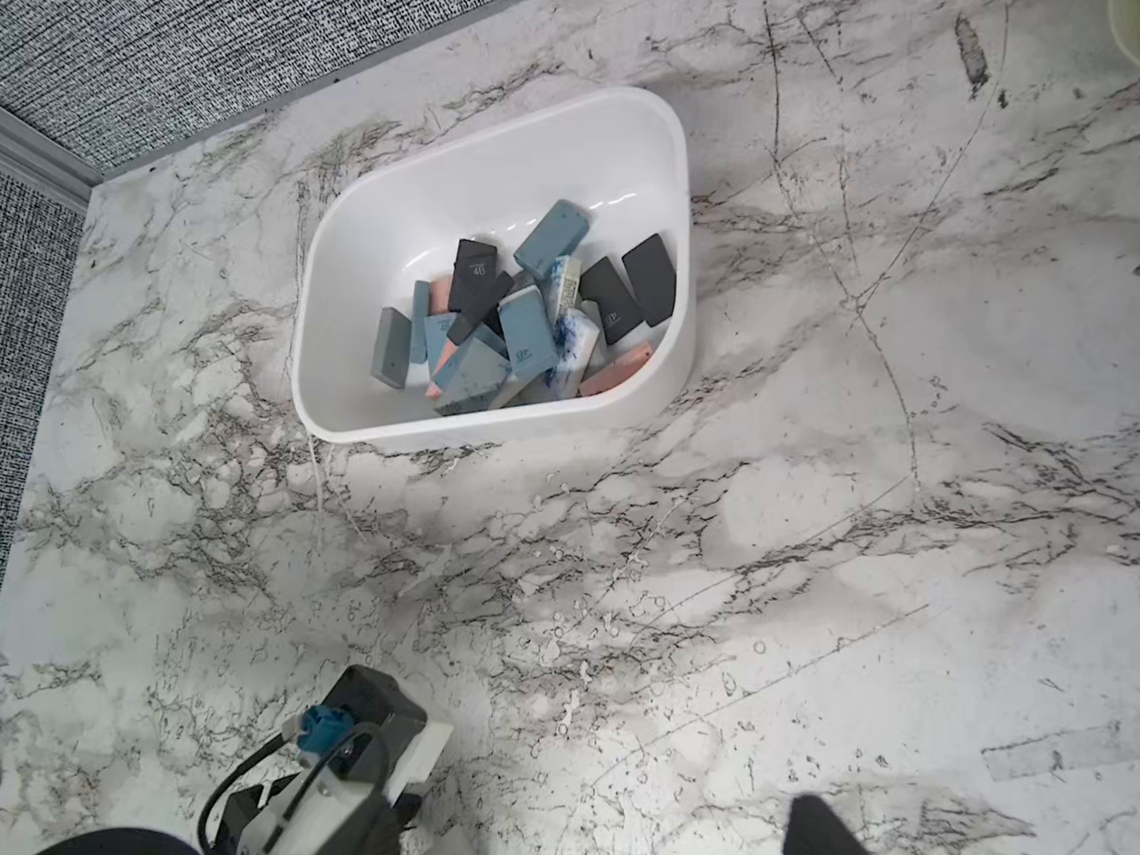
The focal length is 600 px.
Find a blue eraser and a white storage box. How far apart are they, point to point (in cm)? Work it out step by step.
Blue eraser: pixel (559, 229), depth ≈ 36.9 cm
White storage box: pixel (595, 151), depth ≈ 34.3 cm
Difference in the image plane ≈ 3.8 cm
Depth difference = 36.9 - 34.3 = 2.6 cm
Distance = √(difference in the image plane² + depth difference²) = √(3.8² + 2.6²) = 4.6 cm
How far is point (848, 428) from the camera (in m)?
0.294
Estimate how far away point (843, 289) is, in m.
0.308
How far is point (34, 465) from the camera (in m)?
0.590
